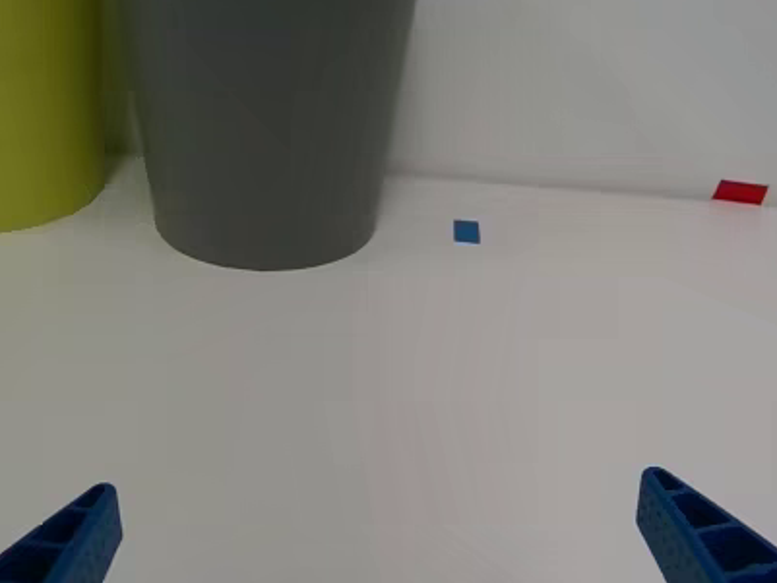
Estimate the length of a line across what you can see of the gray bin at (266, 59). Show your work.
Real span ≈ 16.1 cm
Opposite edges: (133, 63), (397, 84)
Span in the image = √((397 - 133)² + (84 - 63)²) = 265 px
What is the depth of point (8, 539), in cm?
29.0
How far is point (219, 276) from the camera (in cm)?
48.5
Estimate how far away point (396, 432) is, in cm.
36.4
